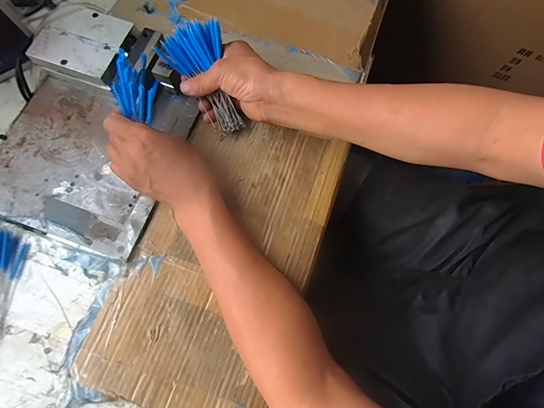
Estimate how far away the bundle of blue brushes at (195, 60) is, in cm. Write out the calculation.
Edges: (168, 35), (245, 127)
Physical size: about 15.1 cm
Size in pixels = sqrt((245 - 168)^2 + (127 - 35)^2) = 120 px
Focal length: about 290 px
Distance = focal length * physical size / size in pixels = 290 * 15.1 / 120 = 36.5 cm
